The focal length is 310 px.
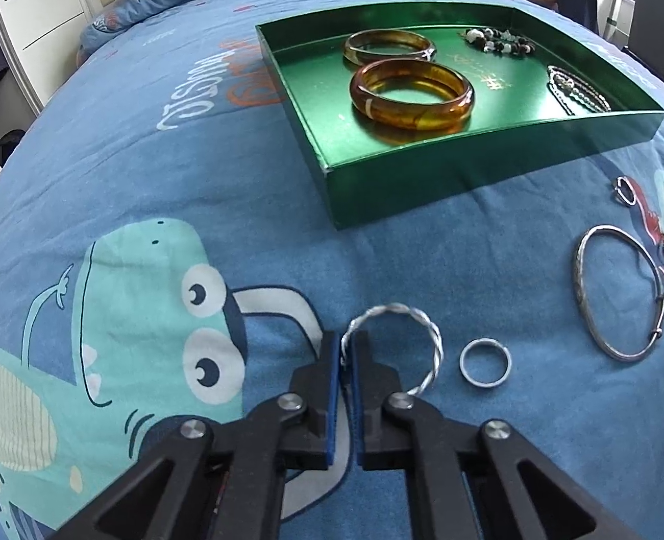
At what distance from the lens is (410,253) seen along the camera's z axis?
126 mm

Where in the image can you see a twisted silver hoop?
(396,348)

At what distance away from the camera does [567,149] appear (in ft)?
0.420

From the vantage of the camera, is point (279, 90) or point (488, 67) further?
point (488, 67)

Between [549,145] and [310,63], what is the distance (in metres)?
0.189

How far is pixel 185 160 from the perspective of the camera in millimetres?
171

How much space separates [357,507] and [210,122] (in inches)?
8.97

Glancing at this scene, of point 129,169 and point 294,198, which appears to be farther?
point 129,169

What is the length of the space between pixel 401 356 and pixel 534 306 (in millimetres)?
59

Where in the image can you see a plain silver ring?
(484, 363)

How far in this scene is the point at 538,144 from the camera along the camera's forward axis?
4.70 inches

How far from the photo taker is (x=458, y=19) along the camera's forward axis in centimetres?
23.6

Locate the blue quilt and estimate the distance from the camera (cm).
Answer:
[197, 179], 16.1 cm

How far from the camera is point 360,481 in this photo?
0.091 meters

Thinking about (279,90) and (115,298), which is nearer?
(115,298)

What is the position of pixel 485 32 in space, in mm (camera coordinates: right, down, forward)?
(151, -237, 218)

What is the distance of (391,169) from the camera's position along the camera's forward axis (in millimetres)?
111

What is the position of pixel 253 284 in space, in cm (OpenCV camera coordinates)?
(-3.3, 0.6, 12.8)

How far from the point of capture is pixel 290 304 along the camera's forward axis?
0.404ft
